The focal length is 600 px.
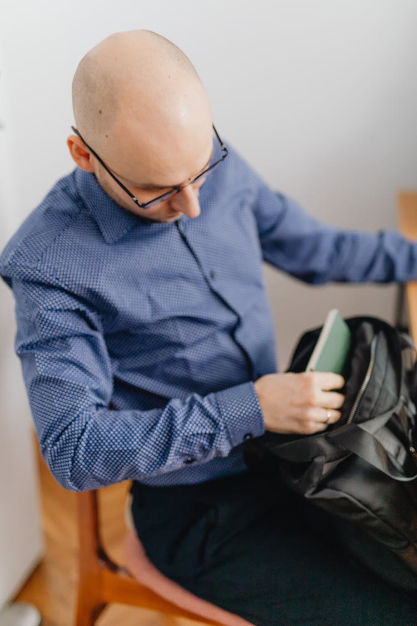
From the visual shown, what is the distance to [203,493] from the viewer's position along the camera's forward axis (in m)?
1.02

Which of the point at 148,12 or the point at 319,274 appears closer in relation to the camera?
the point at 148,12

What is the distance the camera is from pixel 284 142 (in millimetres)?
1294

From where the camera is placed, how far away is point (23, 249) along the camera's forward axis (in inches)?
33.3

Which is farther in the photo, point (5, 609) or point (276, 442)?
point (5, 609)

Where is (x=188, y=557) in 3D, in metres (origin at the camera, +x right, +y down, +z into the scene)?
(-0.03, 0.39, 0.95)

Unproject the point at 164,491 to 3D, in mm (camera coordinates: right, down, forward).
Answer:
(-76, 306, 1031)

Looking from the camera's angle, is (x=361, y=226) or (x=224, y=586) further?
(x=361, y=226)

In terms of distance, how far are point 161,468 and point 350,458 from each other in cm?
26

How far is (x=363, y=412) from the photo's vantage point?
2.74 feet

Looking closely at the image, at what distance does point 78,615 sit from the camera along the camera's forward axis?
1081 millimetres

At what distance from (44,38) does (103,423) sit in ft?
1.80

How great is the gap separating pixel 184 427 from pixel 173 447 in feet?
0.10

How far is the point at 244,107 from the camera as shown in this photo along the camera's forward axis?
1200 millimetres

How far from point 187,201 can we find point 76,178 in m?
0.20

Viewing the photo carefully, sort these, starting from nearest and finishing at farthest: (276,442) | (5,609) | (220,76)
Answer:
(276,442) < (220,76) < (5,609)

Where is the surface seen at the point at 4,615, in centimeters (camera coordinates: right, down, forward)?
(-45, 66, 132)

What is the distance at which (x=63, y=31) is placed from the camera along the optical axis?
2.71ft

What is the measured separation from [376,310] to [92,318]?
2.91ft

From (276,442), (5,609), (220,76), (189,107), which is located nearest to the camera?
(189,107)

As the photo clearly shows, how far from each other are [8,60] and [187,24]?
0.28 metres

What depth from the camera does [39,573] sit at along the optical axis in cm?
146

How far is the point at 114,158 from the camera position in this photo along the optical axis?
75 cm
